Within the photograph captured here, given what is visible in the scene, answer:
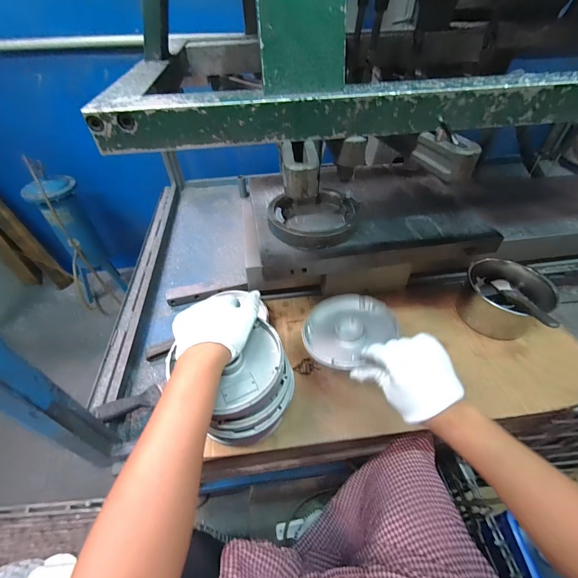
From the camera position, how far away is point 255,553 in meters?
0.433

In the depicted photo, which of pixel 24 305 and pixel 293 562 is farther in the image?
pixel 24 305

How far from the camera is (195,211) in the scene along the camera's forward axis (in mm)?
1197

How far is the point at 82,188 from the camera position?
147.3 centimetres

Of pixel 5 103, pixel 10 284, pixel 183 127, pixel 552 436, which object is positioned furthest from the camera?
pixel 10 284

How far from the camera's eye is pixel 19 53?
1.220 metres

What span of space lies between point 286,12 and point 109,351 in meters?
0.703

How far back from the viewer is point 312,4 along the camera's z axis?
0.232m

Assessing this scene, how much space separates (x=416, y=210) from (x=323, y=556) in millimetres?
716

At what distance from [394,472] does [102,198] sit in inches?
68.66

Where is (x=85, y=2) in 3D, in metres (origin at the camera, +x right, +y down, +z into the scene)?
(-0.764, -1.076, 1.118)

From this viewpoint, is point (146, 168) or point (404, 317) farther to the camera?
point (146, 168)

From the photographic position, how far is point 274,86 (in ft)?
0.835

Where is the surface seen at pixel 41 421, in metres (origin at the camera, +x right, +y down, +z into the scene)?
(-0.331, 0.178, 0.399)

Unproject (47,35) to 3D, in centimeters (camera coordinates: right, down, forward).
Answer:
(-96.6, -101.5, 119.4)

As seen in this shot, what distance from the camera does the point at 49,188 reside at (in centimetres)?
128.9

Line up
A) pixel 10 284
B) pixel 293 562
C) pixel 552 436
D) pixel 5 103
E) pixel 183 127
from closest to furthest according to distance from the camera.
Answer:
1. pixel 183 127
2. pixel 293 562
3. pixel 552 436
4. pixel 5 103
5. pixel 10 284

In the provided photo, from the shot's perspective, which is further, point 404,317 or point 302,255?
point 404,317

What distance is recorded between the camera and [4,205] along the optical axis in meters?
1.512

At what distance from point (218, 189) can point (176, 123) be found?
111.1 cm

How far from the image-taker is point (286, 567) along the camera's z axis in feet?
1.462

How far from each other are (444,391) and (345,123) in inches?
12.20

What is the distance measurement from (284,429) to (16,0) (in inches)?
69.57
